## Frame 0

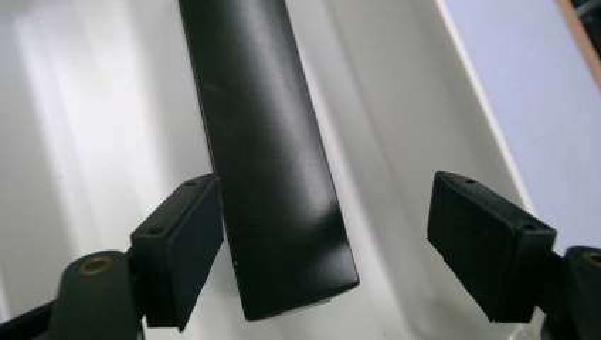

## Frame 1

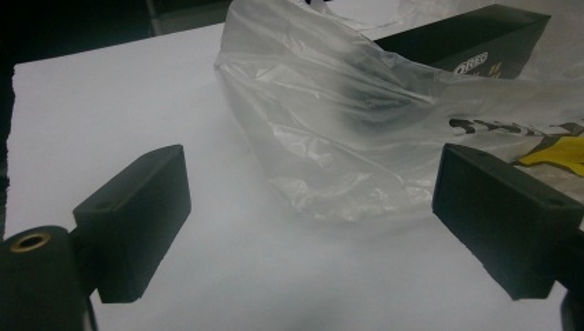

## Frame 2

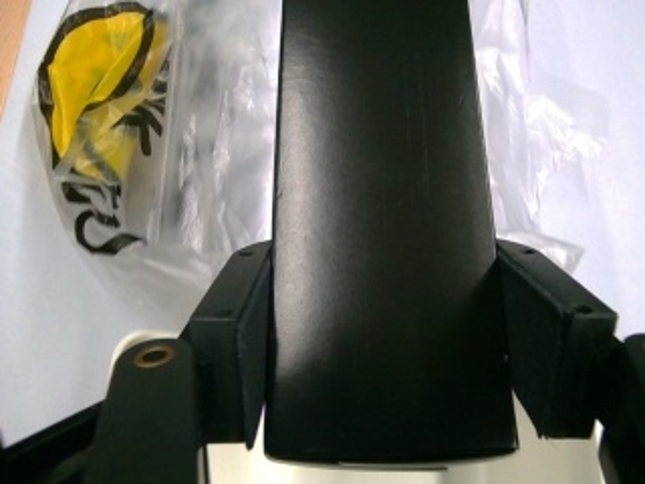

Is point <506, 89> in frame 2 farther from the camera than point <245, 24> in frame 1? yes
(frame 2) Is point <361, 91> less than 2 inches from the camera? no
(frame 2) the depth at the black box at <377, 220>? 3.6 inches
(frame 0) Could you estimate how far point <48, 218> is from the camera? 6.0 inches
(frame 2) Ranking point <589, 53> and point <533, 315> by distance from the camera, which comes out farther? point <589, 53>
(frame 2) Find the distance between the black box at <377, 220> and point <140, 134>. 6.9 inches
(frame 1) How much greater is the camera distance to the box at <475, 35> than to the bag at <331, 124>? 2.1 inches
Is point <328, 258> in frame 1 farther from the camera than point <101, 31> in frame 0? no
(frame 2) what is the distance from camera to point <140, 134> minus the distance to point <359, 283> 5.3 inches
